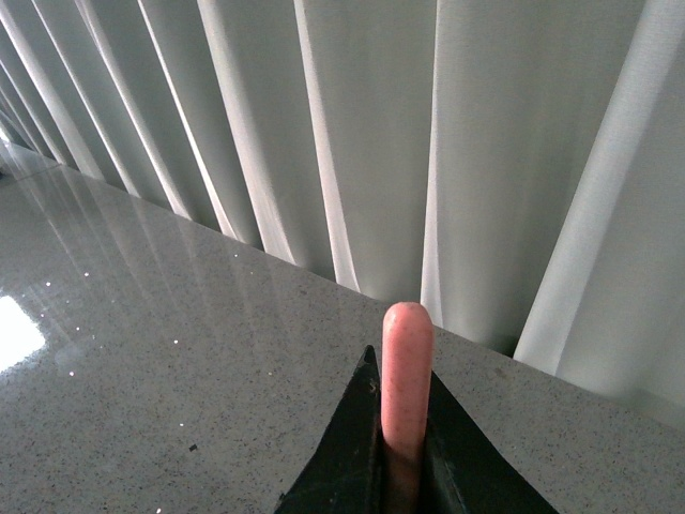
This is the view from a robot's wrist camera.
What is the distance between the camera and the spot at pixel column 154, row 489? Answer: 40.9 cm
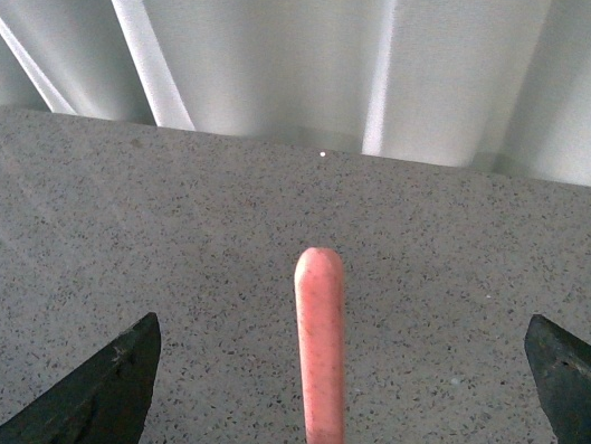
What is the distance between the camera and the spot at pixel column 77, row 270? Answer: 33.7 cm
